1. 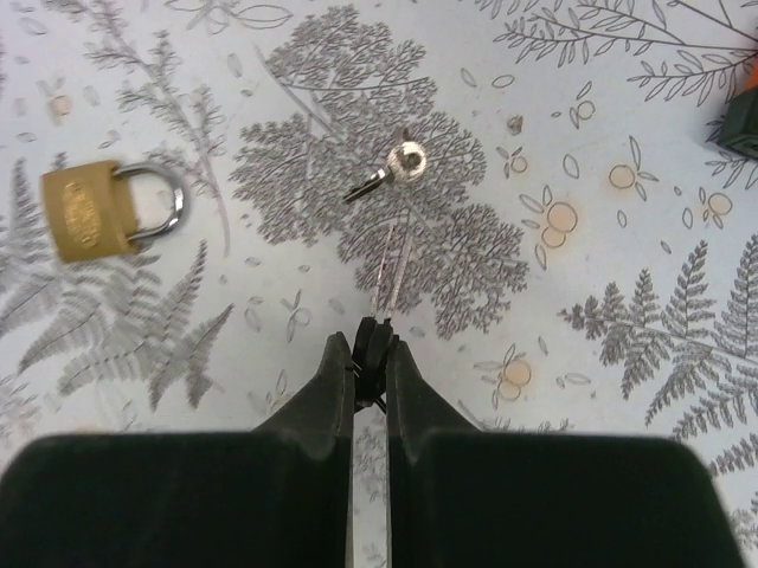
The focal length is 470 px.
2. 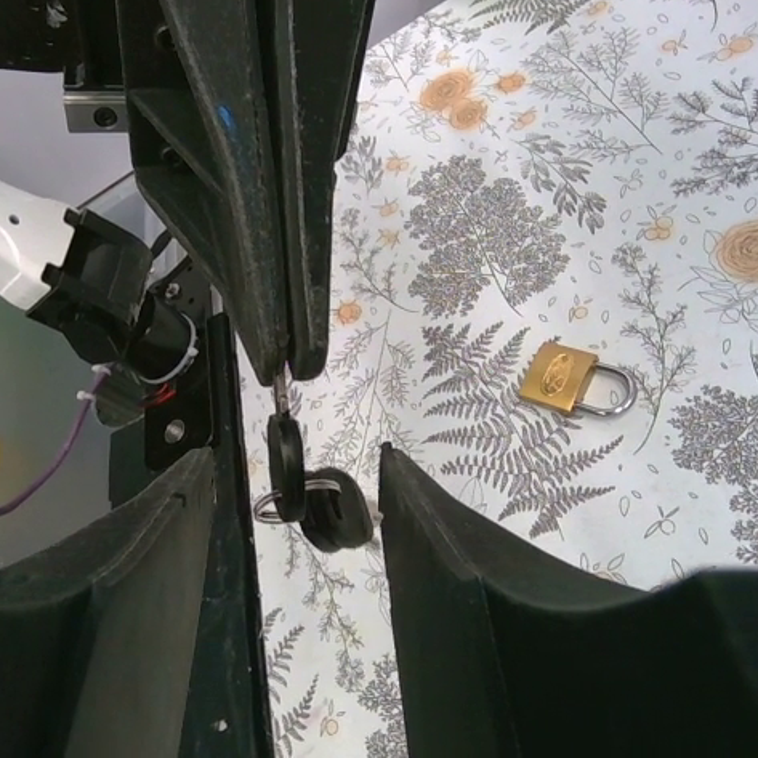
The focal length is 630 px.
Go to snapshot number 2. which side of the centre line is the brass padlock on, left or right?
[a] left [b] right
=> b
